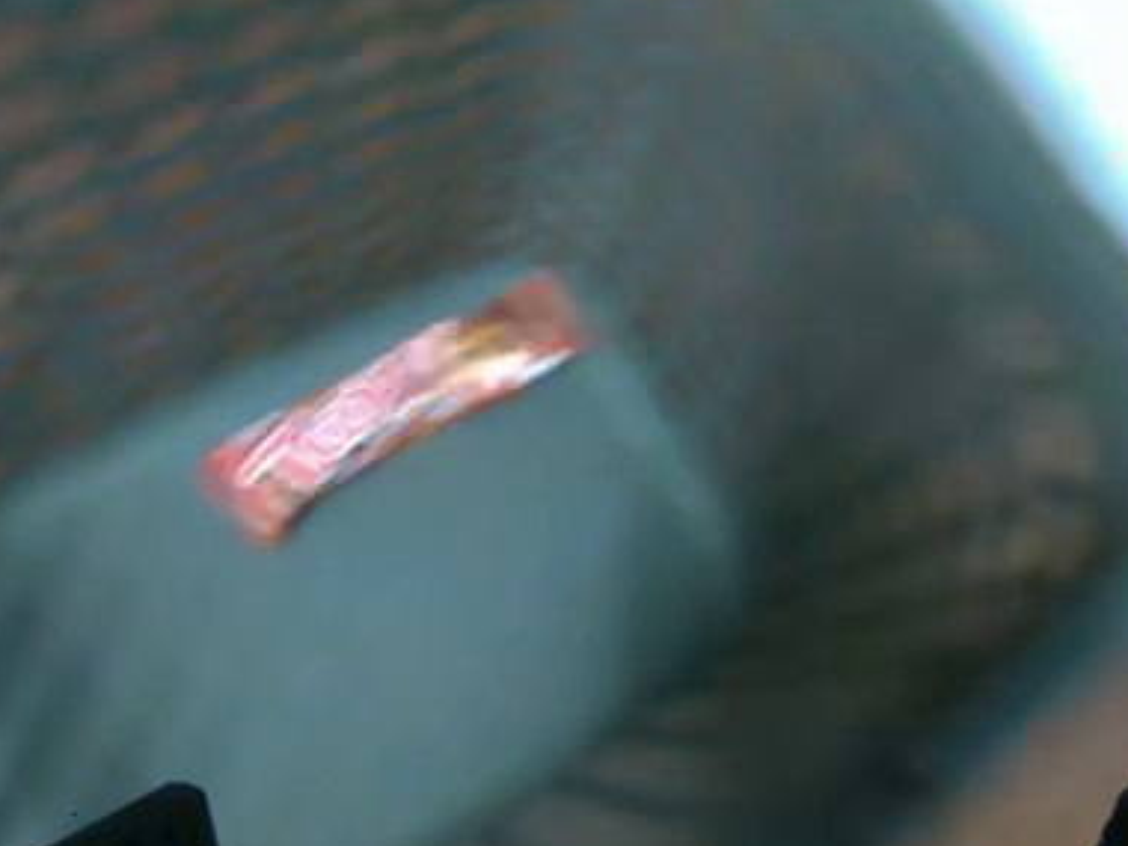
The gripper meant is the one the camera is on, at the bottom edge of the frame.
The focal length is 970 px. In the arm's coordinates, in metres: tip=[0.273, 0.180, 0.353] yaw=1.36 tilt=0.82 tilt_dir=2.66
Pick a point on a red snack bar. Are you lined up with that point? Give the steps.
Red snack bar: at (387, 408)
Spot straight below the gripper: (423, 821)
Gap right in the image ~ -0.031 m
Gap up in the image ~ 0.173 m
Image right, in the arm's axes = (cos(yaw), sin(yaw)) = (cos(1.36), sin(1.36)) = (0.209, 0.978)
Image up, in the arm's axes = (-sin(yaw), cos(yaw)) = (-0.978, 0.209)
Move = gap right * image right + gap up * image up = -0.031 * (0.209, 0.978) + 0.173 * (-0.978, 0.209) = (-0.176, 0.006) m
Target = tip + move = (0.273, 0.180) + (-0.176, 0.006) = (0.097, 0.186) m
Length of the move = sqrt((-0.176)**2 + 0.006**2) = 0.176 m
Lined up (within 0.02 m)? 0.176 >= 0.02, so no
